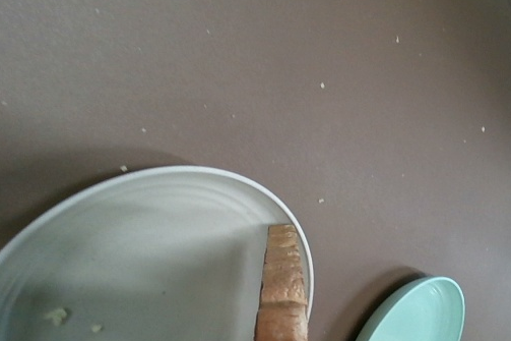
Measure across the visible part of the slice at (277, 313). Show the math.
Real span ≈ 1.7 cm
Edge pixels: (258, 313), (306, 313)
Span in the image = 306 − 258 = 48 px
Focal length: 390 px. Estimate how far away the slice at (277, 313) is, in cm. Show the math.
Distance = focal length × real span ÷ span in the image = 390 × 1.7 ÷ 48 = 13.8 cm
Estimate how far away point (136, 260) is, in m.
0.214
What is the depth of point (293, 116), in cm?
26.1
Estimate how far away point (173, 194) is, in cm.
21.4
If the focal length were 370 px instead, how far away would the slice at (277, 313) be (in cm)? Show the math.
Distance = focal length × real span ÷ span in the image = 370 × 1.7 ÷ 48 = 13.1 cm
